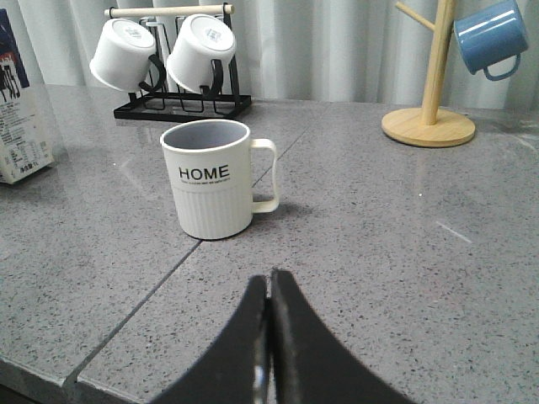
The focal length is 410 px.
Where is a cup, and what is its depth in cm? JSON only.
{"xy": [210, 178], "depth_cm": 36.5}
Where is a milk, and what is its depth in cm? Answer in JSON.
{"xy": [24, 118], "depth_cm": 51.6}
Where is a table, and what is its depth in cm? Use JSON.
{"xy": [404, 236], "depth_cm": 38.9}
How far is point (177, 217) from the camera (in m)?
0.440
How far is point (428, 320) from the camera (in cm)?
29.8
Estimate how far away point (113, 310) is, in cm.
32.5
